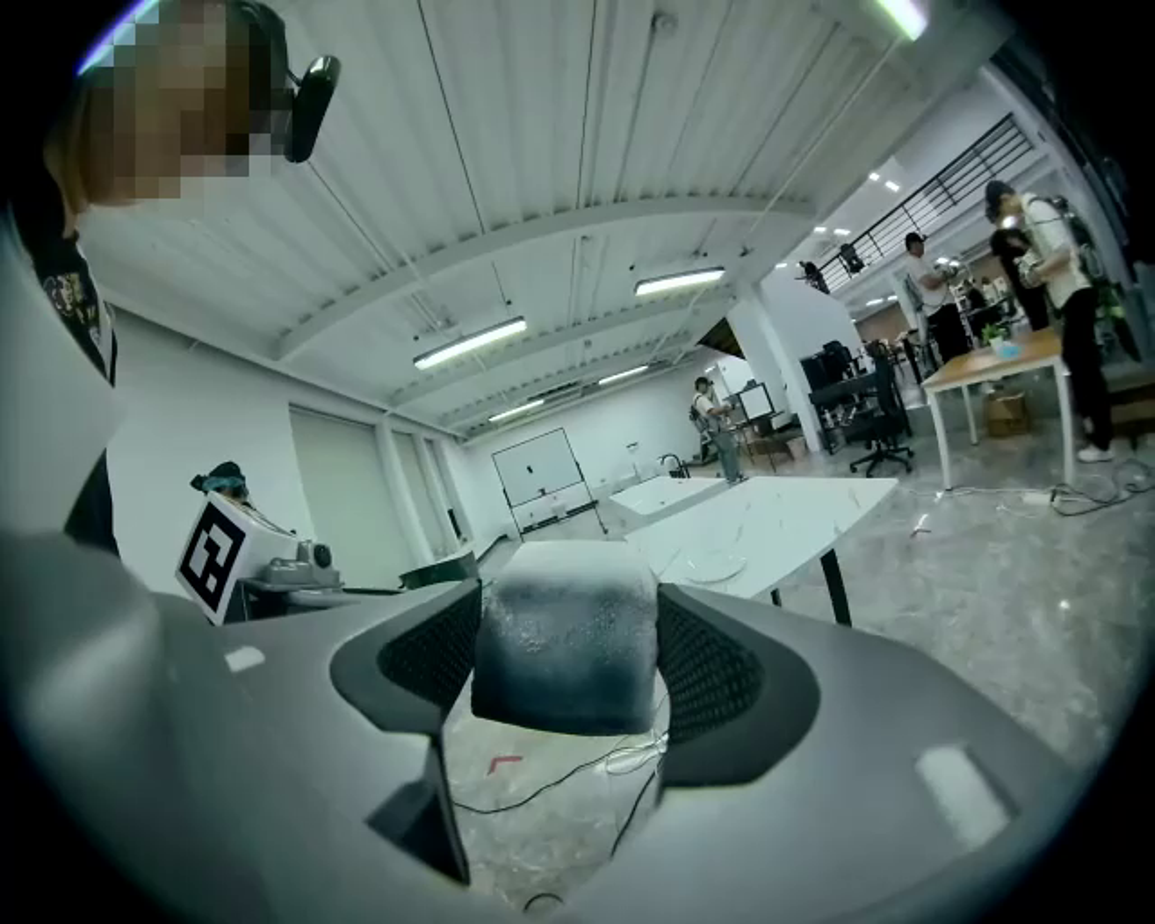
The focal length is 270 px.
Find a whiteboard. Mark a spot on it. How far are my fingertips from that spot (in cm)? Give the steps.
Where the fingertips would meet: pixel (557, 579), depth ≈ 10.7 cm
Whiteboard: pixel (538, 466), depth ≈ 430.1 cm
Ahead = object depth − fingertip depth = 430.1 − 10.7 = 419.4 cm
Right of the fingertips ≈ -55.9 cm
Down from the fingertips ≈ 18.1 cm
Distance = √(ahead² + right² + down²) = √(419.4² + (-55.9)² + 18.1²) = 423.5 cm
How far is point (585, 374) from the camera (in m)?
4.80
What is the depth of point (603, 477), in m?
4.95
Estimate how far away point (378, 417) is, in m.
3.35
